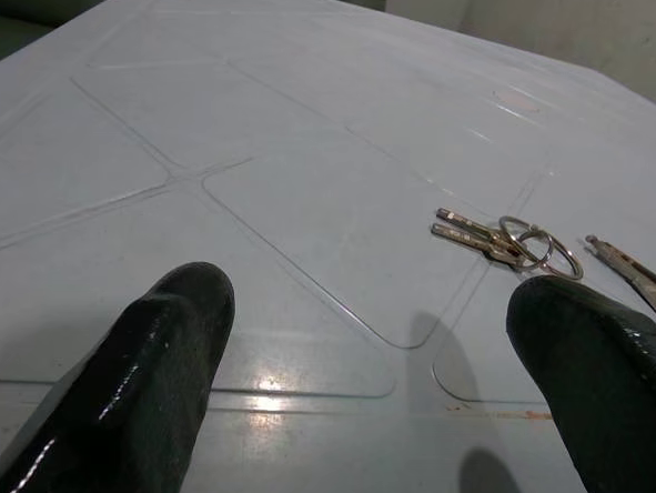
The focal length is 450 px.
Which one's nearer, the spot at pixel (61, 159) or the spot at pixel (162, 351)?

The spot at pixel (162, 351)

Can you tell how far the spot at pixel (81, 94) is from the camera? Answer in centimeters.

~22.0 cm

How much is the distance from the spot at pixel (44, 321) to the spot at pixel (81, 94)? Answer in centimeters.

~14.9 cm

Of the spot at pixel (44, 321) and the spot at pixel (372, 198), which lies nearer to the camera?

The spot at pixel (44, 321)

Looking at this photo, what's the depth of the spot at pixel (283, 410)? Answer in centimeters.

~10.8 cm

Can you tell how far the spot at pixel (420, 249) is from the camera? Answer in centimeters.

~18.1 cm

